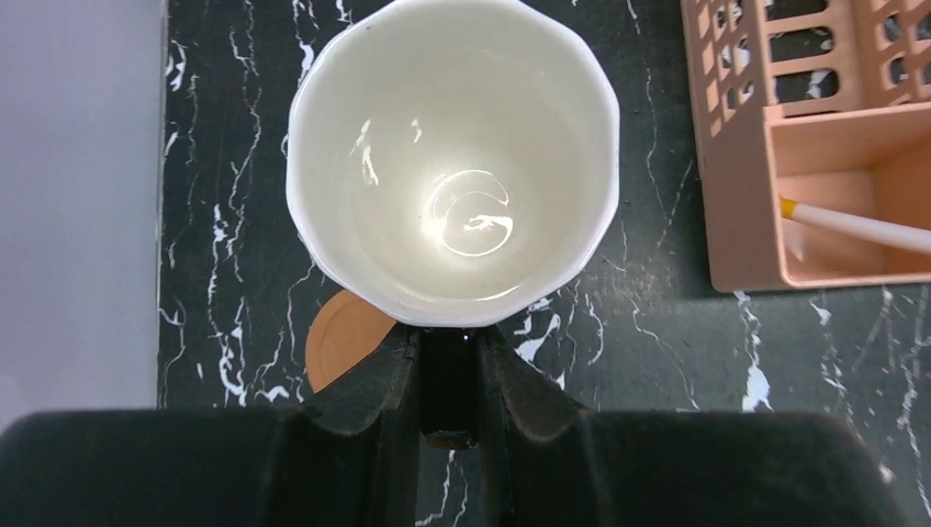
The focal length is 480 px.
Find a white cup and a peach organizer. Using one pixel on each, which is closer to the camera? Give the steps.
White cup: pixel (453, 125), depth ≈ 13.3 cm
Peach organizer: pixel (832, 153), depth ≈ 21.4 cm
Depths: 13.3 < 21.4
Closer: white cup
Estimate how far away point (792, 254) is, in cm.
24.7
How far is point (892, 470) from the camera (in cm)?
23.4
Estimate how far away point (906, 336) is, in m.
0.237
